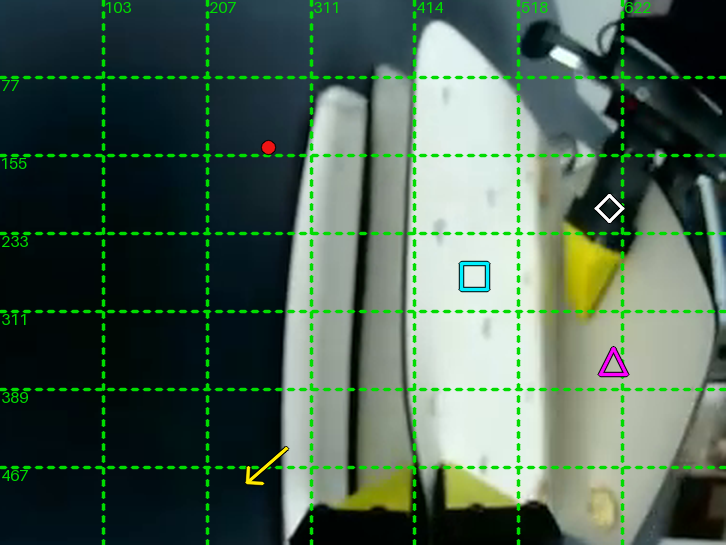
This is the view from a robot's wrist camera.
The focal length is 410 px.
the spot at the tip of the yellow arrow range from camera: 121 millimetres.
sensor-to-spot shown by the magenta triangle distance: 146 millimetres.
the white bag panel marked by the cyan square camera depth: 135 millimetres.
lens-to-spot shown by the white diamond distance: 143 millimetres.
